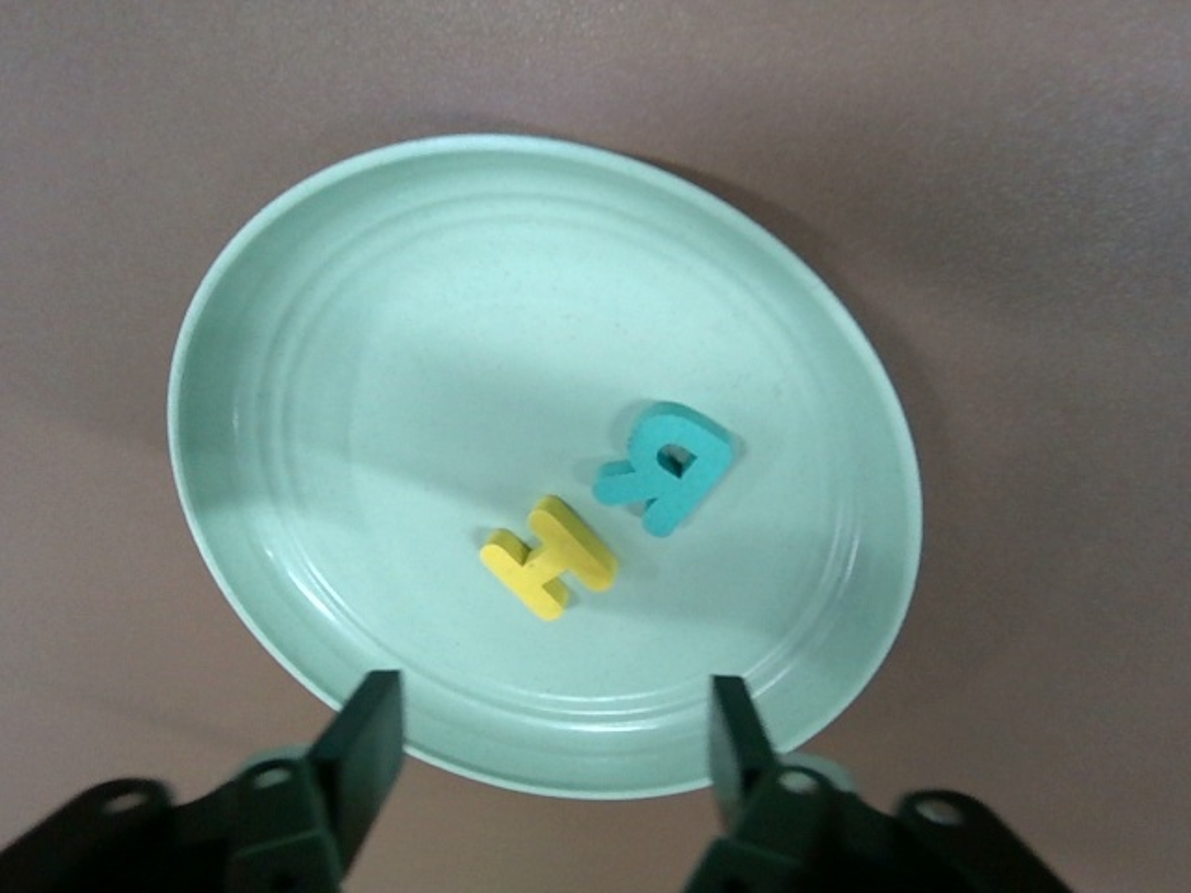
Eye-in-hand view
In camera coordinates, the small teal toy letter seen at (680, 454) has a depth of 19 cm.
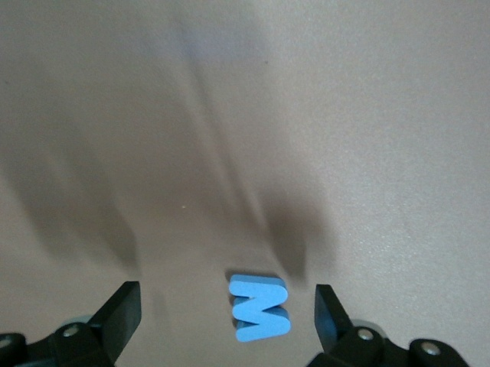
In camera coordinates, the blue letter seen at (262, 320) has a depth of 16 cm.
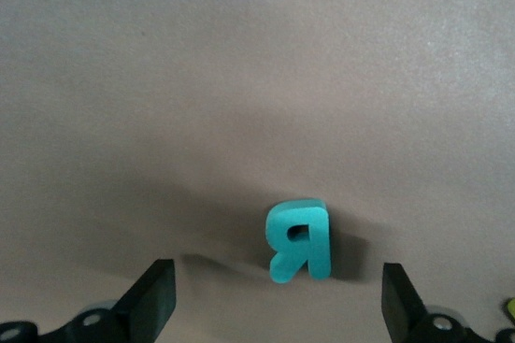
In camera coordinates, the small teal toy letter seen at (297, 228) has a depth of 15 cm.
